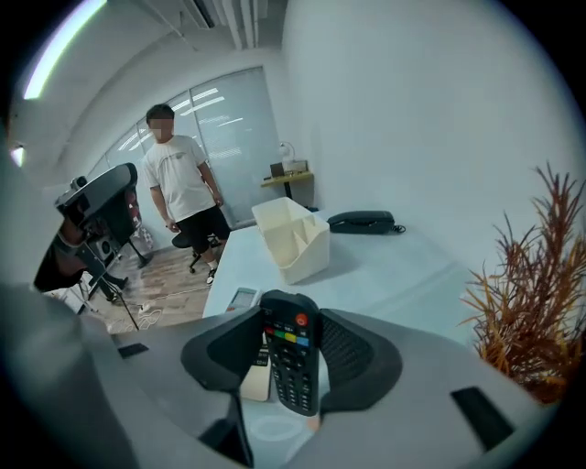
Determine whether the person located at <183, 184> or the black handset located at <363, 222> is closer to the camera. Use a full sentence. In this photo, of the person located at <183, 184> and the black handset located at <363, 222>, the one closer to the camera is the black handset.
how much deeper in the frame is the cream organizer box located at <291, 237> than the surface at <280, 354>
No need to be exact. Use a full sentence. Along the viewing axis, the cream organizer box located at <291, 237> lies beyond the surface at <280, 354> by 9 inches.
How far off is the surface at <198, 153> from whoever took this picture? No need to be exact. Use a full sentence. From where the picture was taken, the surface at <198, 153> is about 35 inches away.
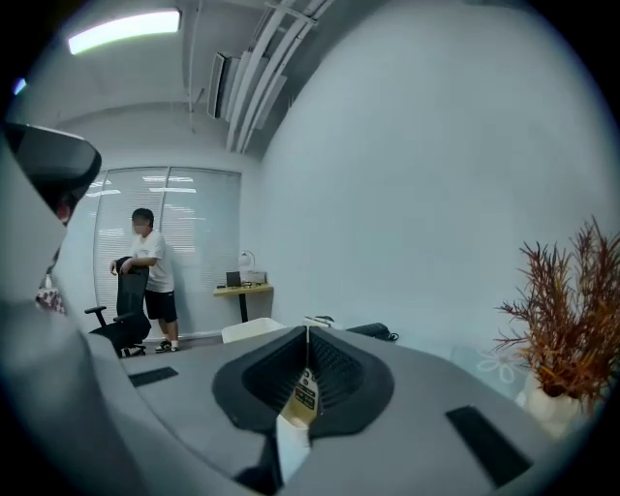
Determine whether the small desk located at <242, 291> or the surface at <340, 189> is closer to the camera. Use a full sentence. In this photo, of the small desk located at <242, 291> and the surface at <340, 189>, the one closer to the camera is the surface at <340, 189>.
How far off is the surface at <277, 224> from whoever took this picture? No need to be exact. Use a full sentence. From where the picture was taken, the surface at <277, 224> is about 55 inches away.
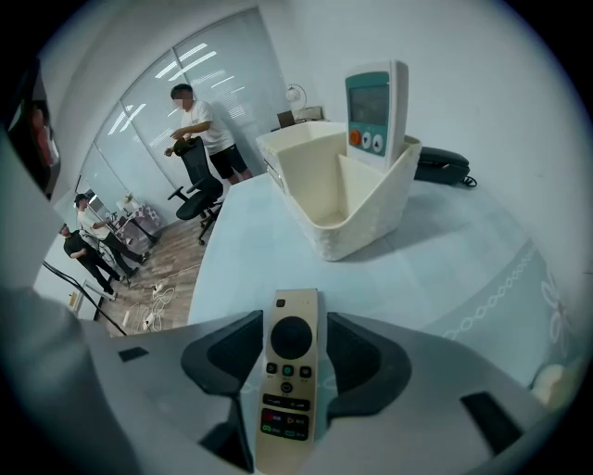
Determine whether the surface at <378, 276> or the cream storage box located at <333, 200> is closer to the camera. Use a full sentence. In this photo, of the surface at <378, 276> and the cream storage box located at <333, 200>, the one closer to the camera is the surface at <378, 276>.
How far off is the surface at <400, 283> from whoever took this picture? No need to be exact. Use a full sentence. From where the picture was taken, the surface at <400, 283> is about 5 inches away.
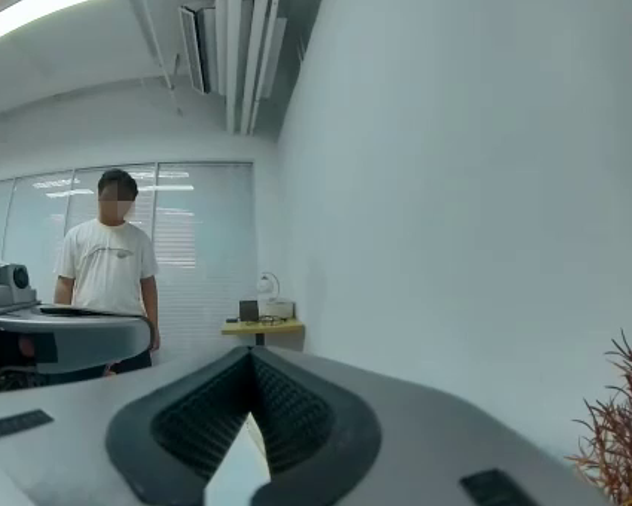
Determine whether the surface at <82, 76> or the person located at <109, 268> is closer to the camera. Use a full sentence. In this photo, of the surface at <82, 76> and the person located at <109, 268>, the one closer to the camera is the person located at <109, 268>.
How far off is the surface at <301, 125> from whoever took this picture? No need to be exact. Use a full sentence. From where the picture was taken, the surface at <301, 125> is about 63 inches away.
